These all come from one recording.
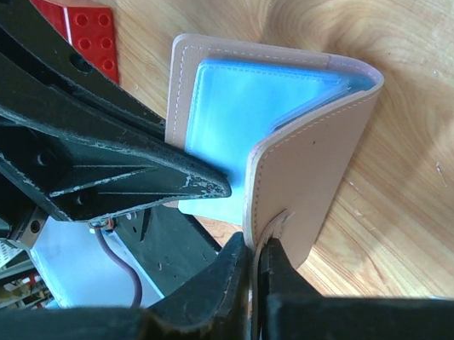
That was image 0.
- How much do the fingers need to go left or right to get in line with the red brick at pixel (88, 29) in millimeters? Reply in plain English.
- Measured sideways from the fingers, the position of the red brick at pixel (88, 29) is 130 mm left.
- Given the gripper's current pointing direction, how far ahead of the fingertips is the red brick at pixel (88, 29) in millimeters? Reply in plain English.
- Measured along the approach axis, the fingertips are short of the red brick at pixel (88, 29) by 183 mm.
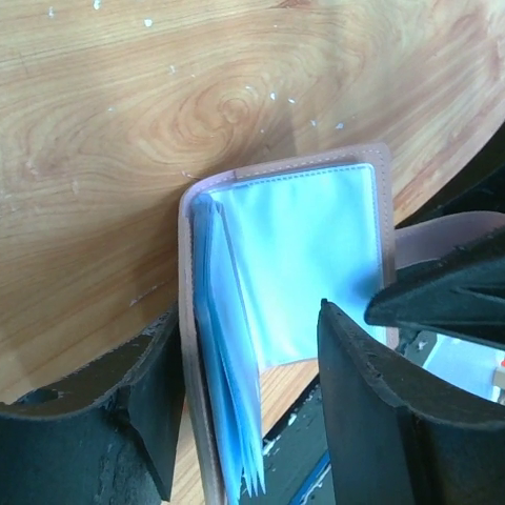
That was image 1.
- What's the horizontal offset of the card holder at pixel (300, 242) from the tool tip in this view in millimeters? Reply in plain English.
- In the left-right direction, the card holder at pixel (300, 242) is displaced from the claw by 16 mm right.
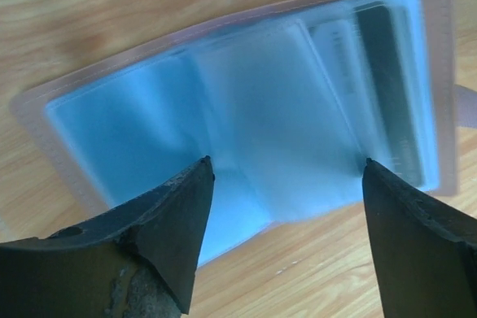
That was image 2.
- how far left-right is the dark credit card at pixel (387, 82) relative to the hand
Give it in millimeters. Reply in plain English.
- Measured sideways from the fingers, the position of the dark credit card at pixel (387, 82) is 37 mm right.
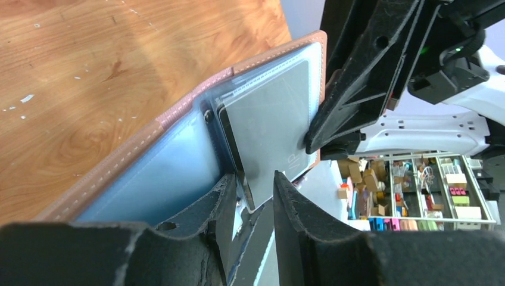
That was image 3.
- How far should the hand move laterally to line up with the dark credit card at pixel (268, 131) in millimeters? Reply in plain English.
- Centering the tool tip on the dark credit card at pixel (268, 131) calls for a sideways translation of 7 mm right.
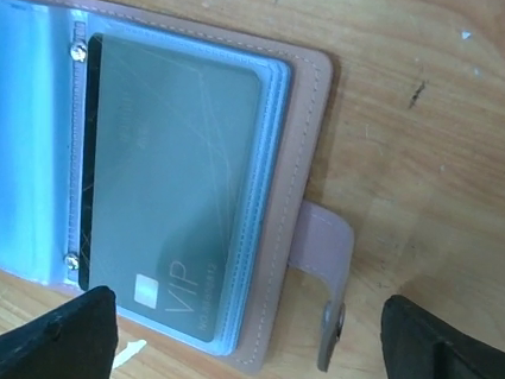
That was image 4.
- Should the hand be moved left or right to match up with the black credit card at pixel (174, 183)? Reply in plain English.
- To reach the black credit card at pixel (174, 183), the hand has to go left.
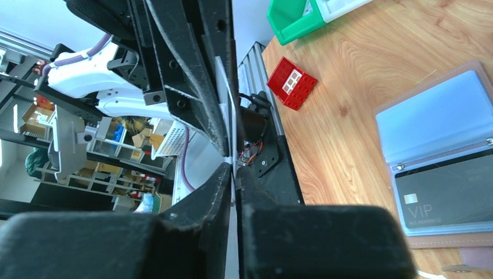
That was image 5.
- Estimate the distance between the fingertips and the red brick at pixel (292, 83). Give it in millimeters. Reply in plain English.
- The red brick at pixel (292, 83) lies roughly 328 mm from the fingertips.
